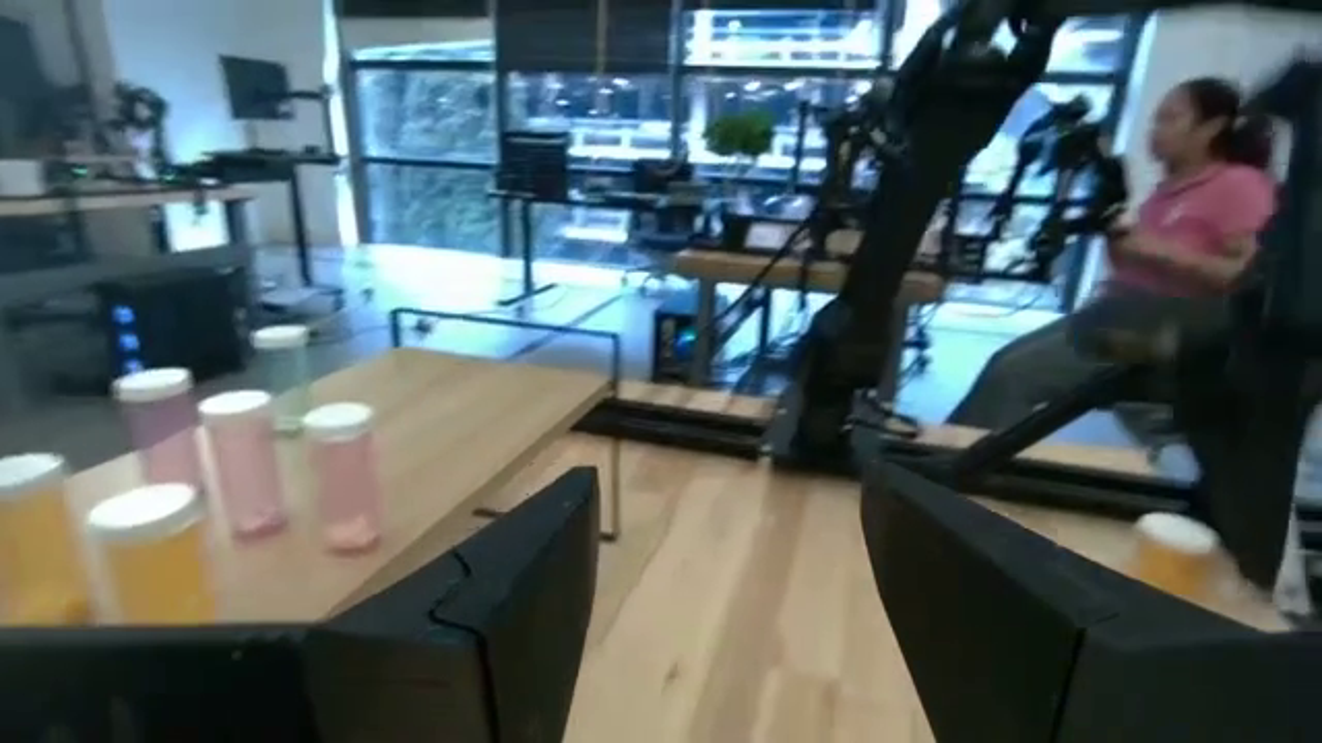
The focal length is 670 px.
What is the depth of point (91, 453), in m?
2.357
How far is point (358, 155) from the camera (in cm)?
490.0
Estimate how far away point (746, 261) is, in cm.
203.3
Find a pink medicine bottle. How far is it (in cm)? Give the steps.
Location: (337, 424)
Edges: (335, 405), (352, 551)
Apparent size = sqrt((352 - 335)^2 + (551 - 405)^2) = 147 px
Real size ≈ 6.4 cm
Depth = focal length * real size / apparent size = 670 * 6.4 / 147 = 29.2 cm
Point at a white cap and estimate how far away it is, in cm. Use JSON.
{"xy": [149, 512], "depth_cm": 20.3}
